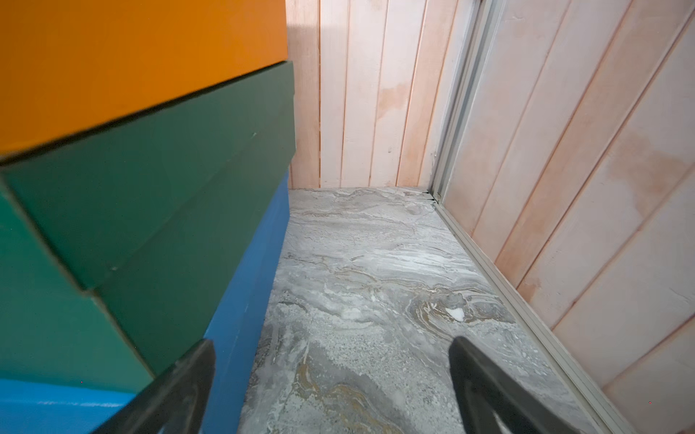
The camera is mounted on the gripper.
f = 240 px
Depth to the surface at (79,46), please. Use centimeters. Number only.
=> 7.2
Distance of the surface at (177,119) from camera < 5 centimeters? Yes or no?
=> No.
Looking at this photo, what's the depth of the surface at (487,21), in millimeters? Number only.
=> 420
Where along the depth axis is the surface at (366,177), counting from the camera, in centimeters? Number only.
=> 58.3
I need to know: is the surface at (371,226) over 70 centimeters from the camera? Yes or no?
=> No.
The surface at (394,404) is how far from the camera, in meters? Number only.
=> 0.227
